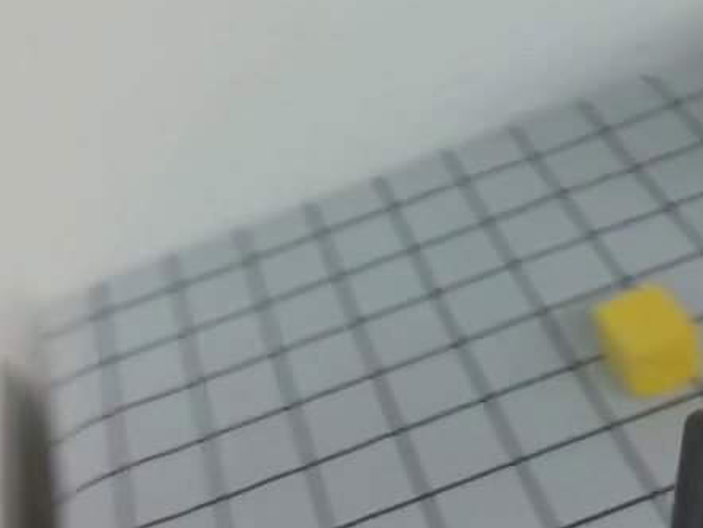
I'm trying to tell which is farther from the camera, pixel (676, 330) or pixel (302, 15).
pixel (302, 15)

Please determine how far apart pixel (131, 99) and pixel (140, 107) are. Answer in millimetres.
approx. 8 millimetres

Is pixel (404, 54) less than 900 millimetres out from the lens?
yep

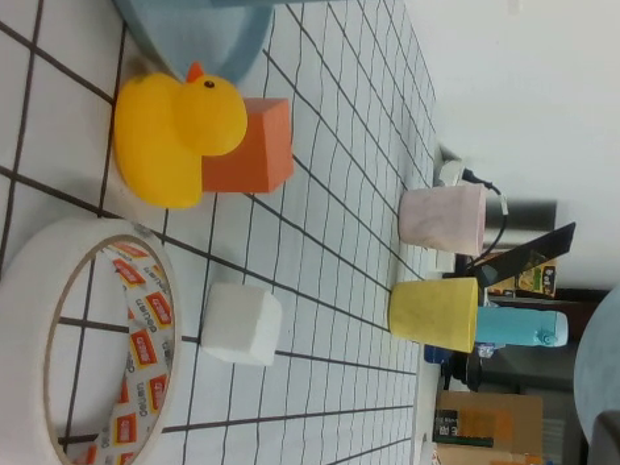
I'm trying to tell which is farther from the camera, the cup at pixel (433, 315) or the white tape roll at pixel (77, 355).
the cup

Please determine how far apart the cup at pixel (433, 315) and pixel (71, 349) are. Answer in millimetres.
approx. 552 millimetres

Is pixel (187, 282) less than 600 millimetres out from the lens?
yep

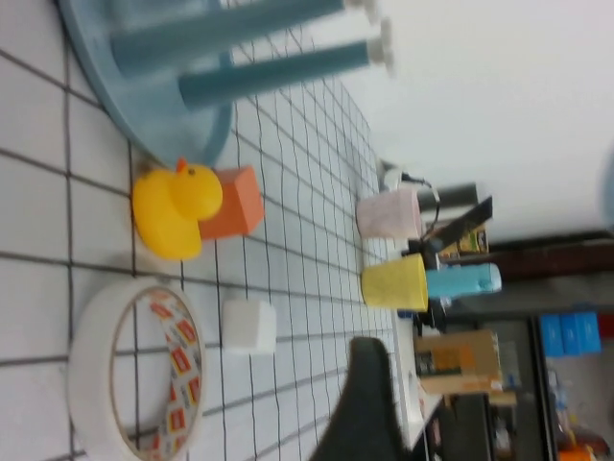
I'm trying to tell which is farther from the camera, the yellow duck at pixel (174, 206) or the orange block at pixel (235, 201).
the orange block

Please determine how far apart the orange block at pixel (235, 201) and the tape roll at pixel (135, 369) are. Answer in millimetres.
approx. 119 millimetres

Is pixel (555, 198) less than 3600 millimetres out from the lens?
yep

